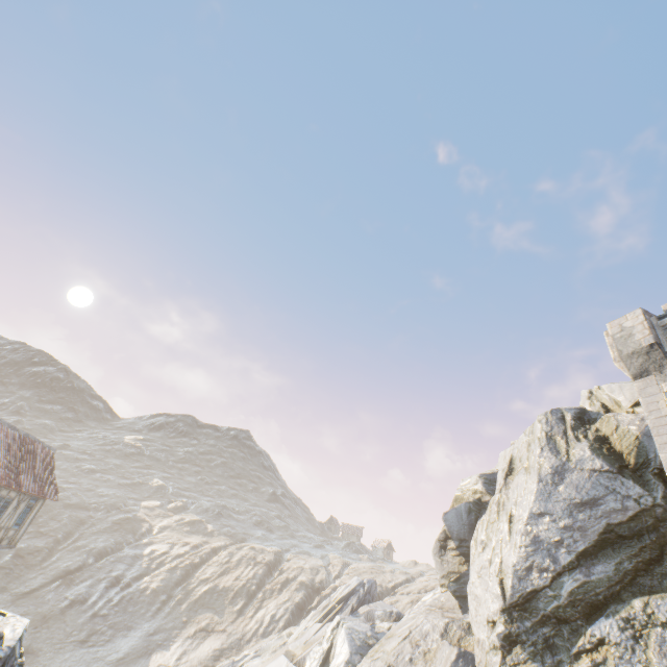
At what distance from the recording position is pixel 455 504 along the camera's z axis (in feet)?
82.9

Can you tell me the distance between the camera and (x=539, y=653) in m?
13.4

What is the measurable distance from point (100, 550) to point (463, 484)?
46.9 meters

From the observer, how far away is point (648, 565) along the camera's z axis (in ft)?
42.5

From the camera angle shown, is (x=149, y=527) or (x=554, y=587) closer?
(x=554, y=587)

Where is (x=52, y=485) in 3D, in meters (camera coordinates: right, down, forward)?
(-19.83, 10.71, 23.55)

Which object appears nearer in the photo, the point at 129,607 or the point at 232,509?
the point at 129,607

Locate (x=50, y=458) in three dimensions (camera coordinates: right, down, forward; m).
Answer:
(-20.75, 9.13, 24.45)

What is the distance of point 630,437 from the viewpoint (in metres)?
15.5

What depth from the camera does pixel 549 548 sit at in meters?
14.6

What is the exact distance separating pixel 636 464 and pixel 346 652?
838 inches

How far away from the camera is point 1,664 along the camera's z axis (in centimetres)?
642

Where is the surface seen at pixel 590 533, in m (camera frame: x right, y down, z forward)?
(10.78, 8.38, 14.00)

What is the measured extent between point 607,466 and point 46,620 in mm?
47512

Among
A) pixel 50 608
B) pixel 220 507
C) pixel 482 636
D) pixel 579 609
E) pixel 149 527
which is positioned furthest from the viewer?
pixel 220 507

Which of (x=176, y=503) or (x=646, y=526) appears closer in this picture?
(x=646, y=526)

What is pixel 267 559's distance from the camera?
1987 inches

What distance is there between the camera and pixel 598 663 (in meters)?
12.0

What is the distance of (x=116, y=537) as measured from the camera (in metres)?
47.5

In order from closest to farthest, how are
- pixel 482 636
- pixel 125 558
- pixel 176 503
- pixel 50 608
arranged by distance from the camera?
pixel 482 636
pixel 50 608
pixel 125 558
pixel 176 503

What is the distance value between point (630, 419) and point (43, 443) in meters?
36.0

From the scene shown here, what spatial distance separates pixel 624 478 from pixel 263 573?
47.7m

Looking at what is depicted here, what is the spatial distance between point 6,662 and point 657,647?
18.6 metres
